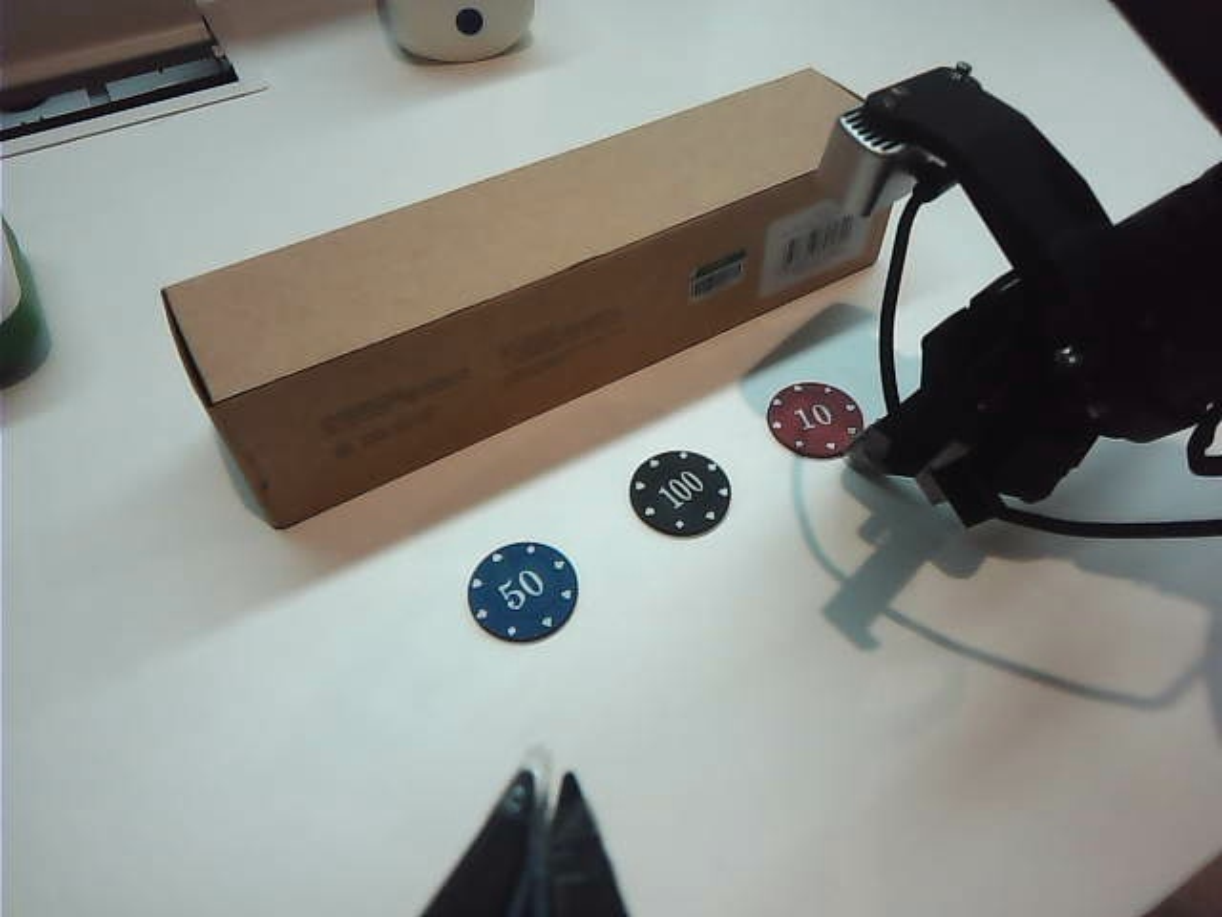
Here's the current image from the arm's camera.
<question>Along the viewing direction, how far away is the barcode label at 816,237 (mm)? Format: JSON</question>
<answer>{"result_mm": 372}</answer>
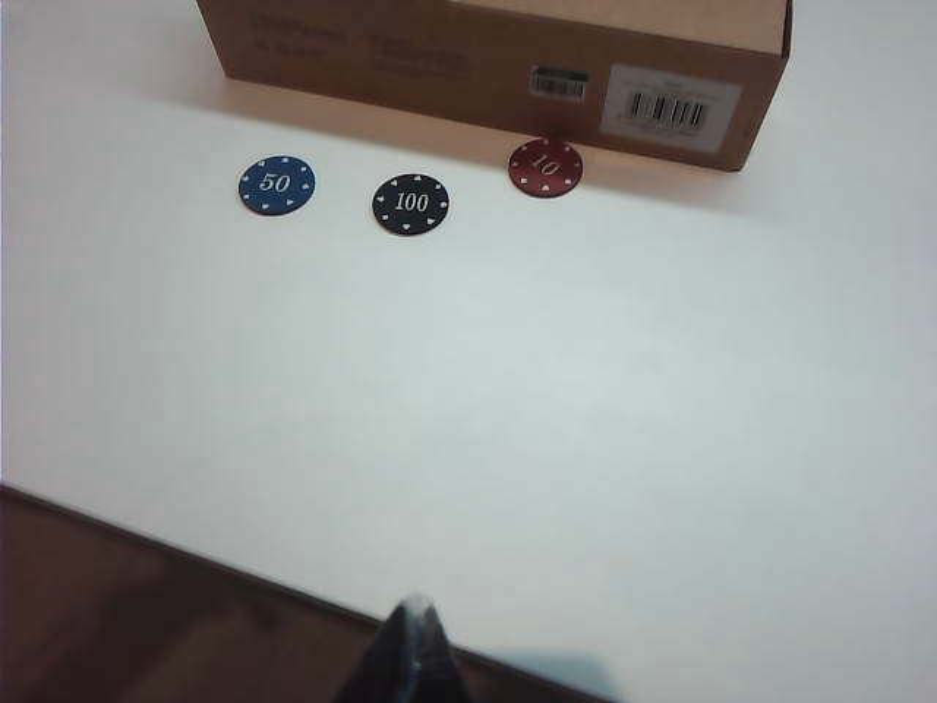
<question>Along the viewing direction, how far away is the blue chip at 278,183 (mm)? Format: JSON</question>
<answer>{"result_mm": 342}</answer>
